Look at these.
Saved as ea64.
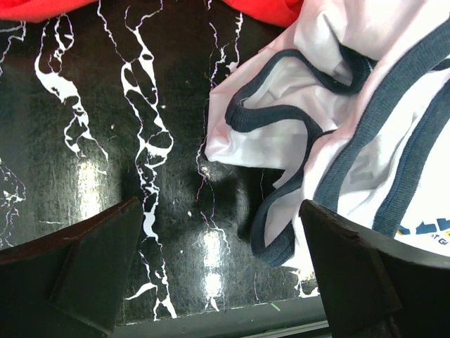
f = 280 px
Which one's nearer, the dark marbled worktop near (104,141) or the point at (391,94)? The point at (391,94) is the nearer one.
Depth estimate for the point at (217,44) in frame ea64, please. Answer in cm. It's roughly 21.3 centimetres from the lens.
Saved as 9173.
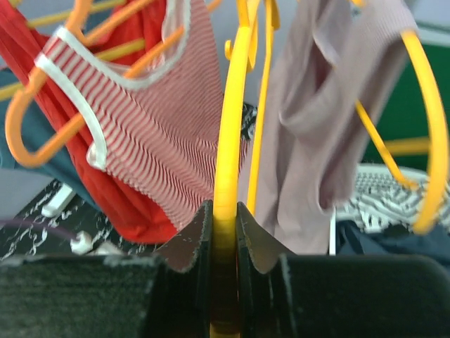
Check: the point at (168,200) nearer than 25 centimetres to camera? no
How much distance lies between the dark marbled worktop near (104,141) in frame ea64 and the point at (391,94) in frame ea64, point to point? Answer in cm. 17.9 centimetres or so.
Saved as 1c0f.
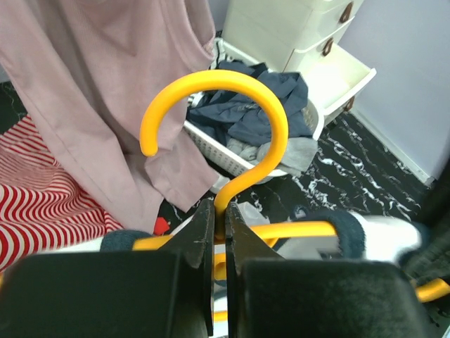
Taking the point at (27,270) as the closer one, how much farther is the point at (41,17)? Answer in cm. About 23.3 centimetres.
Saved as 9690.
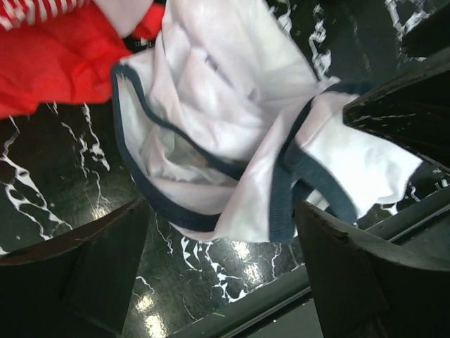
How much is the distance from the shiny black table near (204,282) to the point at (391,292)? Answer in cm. 23.5 centimetres or so.
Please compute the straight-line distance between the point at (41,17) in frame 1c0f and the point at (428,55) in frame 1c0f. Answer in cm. Somewhere around 72.8 centimetres.
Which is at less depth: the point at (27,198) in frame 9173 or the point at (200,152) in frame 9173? Looks like the point at (200,152) in frame 9173.
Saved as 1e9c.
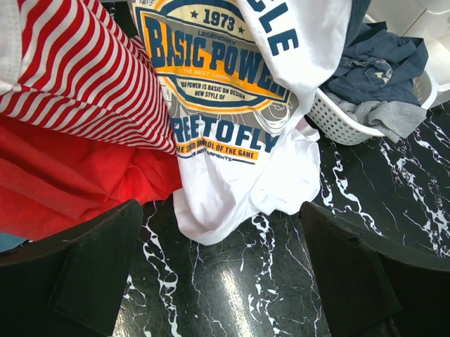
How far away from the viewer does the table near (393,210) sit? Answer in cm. About 47.2 centimetres.
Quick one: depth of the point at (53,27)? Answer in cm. Looks like 14.9 centimetres.
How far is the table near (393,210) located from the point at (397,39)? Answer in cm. It comes to 31.3 centimetres.
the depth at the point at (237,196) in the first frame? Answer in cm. Somewhere near 22.1 centimetres.
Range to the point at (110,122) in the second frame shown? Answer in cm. It's roughly 34.0 centimetres from the lens.
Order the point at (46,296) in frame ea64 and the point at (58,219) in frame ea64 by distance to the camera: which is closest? The point at (46,296) in frame ea64.
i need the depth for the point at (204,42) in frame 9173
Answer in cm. It's 45.5 centimetres away.
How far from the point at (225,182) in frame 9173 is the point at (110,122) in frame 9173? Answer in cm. About 27.1 centimetres, straight-line.
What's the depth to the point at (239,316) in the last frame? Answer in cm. I'd estimate 36.8 centimetres.
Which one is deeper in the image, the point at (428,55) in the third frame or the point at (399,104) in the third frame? The farther one is the point at (399,104) in the third frame.
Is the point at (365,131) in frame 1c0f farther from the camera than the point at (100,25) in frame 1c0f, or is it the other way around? That would be the point at (365,131) in frame 1c0f.
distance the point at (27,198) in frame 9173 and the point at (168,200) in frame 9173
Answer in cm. Best guess: 47.4 centimetres.
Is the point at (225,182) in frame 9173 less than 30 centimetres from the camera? yes
